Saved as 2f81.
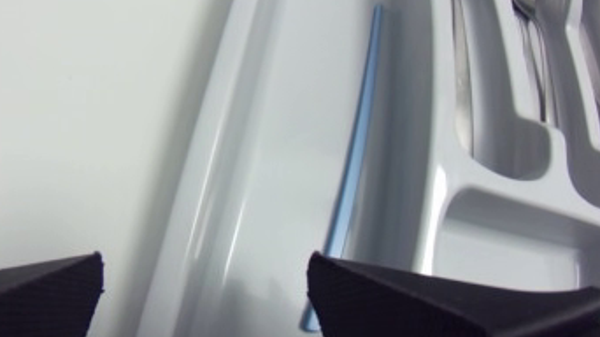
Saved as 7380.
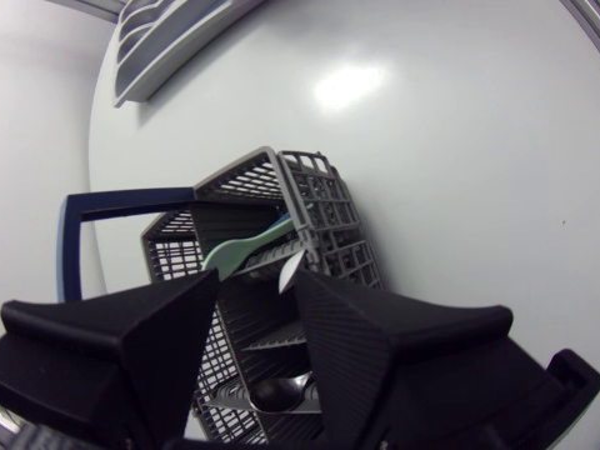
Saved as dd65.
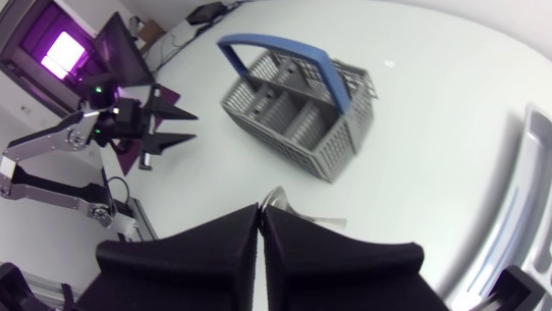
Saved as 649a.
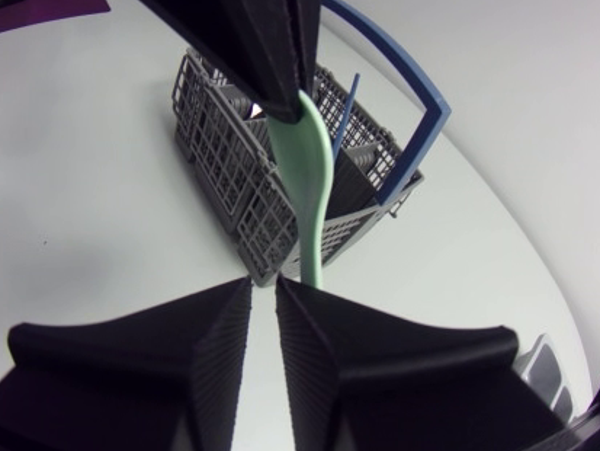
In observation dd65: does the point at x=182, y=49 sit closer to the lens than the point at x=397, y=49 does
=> Nope.
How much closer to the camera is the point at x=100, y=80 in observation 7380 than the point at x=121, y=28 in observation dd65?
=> 6.5 inches.
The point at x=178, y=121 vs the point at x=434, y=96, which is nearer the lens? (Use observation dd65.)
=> The point at x=434, y=96.
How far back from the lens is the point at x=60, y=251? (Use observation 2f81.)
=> Approx. 5.8 inches.
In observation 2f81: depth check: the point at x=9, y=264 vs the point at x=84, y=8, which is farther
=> The point at x=84, y=8.
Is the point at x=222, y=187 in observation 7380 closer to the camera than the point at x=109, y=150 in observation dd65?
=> Yep.
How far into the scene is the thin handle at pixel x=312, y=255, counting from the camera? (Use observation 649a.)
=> Approx. 4.1 inches.
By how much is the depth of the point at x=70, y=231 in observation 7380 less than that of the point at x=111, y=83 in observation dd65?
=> 8.6 inches.
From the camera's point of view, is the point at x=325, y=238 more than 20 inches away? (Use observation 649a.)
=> Nope.
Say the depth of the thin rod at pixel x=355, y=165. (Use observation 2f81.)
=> Approx. 7.1 inches.
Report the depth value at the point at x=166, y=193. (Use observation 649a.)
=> Approx. 12.5 inches.
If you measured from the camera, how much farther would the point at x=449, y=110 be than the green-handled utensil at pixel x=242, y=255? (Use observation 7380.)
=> Approx. 1.1 inches.
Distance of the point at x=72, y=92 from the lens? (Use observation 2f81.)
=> Approx. 6.8 inches.
